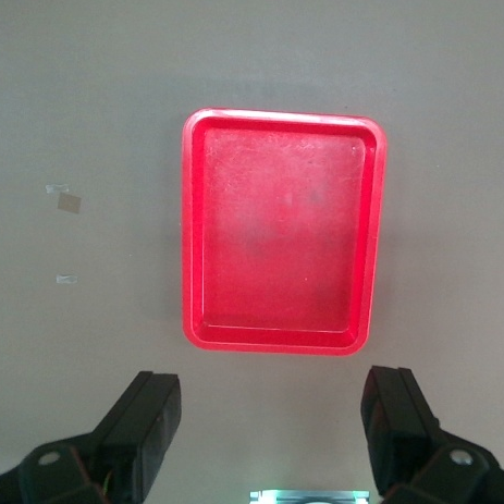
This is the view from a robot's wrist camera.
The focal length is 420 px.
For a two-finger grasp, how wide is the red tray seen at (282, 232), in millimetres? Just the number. 265
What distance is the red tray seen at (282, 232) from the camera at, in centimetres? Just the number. 59.5
